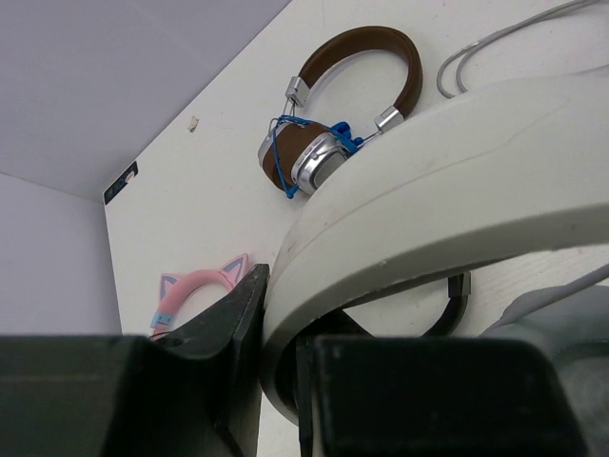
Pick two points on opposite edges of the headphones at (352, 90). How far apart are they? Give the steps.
Physical span ≈ 21.4 cm
Opposite edges: (259, 165), (413, 43)
Span in the image = √((413 − 259)² + (165 − 43)²) = 196 px
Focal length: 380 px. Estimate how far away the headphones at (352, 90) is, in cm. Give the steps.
Distance from the camera = focal length × physical span / span in the image = 380 × 21.4 / 196 = 41.5 cm
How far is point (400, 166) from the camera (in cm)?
7.3
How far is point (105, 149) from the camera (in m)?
0.68
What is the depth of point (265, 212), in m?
0.50
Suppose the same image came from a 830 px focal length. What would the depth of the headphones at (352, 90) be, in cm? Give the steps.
Distance from the camera = focal length × physical span / span in the image = 830 × 21.4 / 196 = 90.6 cm
